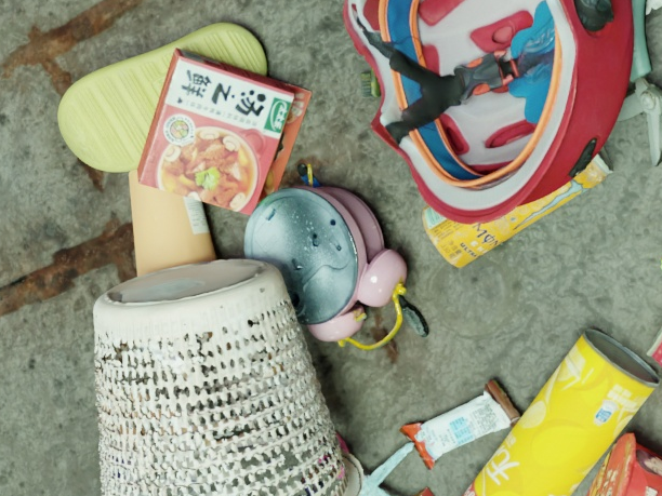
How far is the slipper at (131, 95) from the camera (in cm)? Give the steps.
Edges: (70, 150), (241, 25)
True size across the line of sight: about 19.0 cm
Apparent size = sqrt((241 - 70)^2 + (150 - 25)^2) = 212 px
Focal length: about 990 px
Depth = focal length * true size / apparent size = 990 * 19.0 / 212 = 88.7 cm
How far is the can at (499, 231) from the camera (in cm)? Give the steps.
Edges: (425, 230), (611, 172)
True size across the line of sight: about 15.4 cm
Apparent size = sqrt((611 - 425)^2 + (230 - 172)^2) = 195 px
Depth = focal length * true size / apparent size = 990 * 15.4 / 195 = 78.2 cm
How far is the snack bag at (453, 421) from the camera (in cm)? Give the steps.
Edges: (414, 448), (509, 398)
True size across the line of sight: about 9.1 cm
Apparent size = sqrt((509 - 414)^2 + (448 - 398)^2) = 107 px
Depth = focal length * true size / apparent size = 990 * 9.1 / 107 = 84.2 cm
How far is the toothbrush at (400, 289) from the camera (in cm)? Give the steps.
Edges: (311, 164), (354, 346)
True size across the line of sight: about 16.3 cm
Apparent size = sqrt((354 - 311)^2 + (346 - 164)^2) = 187 px
Depth = focal length * true size / apparent size = 990 * 16.3 / 187 = 86.3 cm
